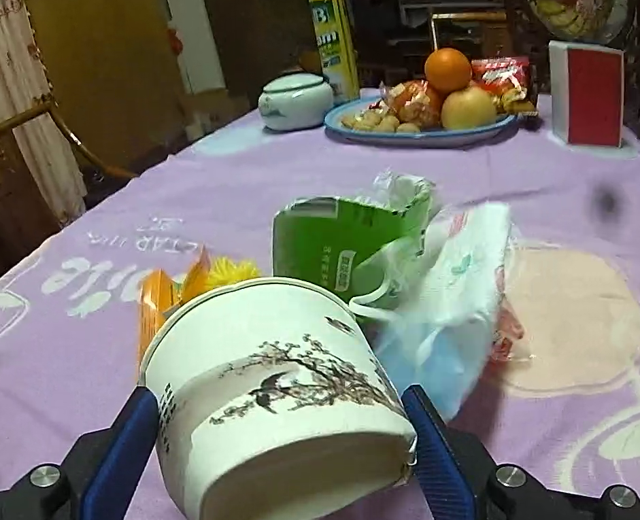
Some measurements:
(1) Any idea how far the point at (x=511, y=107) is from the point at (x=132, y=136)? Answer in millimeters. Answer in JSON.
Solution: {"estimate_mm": 2150}
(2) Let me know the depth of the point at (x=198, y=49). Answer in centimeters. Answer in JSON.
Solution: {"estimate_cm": 239.2}
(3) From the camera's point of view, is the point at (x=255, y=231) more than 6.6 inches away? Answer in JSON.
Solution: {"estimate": true}
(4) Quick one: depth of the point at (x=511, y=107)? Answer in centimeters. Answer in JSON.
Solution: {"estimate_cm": 55.5}
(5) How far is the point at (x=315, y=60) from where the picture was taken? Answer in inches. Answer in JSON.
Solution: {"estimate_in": 84.0}
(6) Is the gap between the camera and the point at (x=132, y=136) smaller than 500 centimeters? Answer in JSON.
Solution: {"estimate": true}
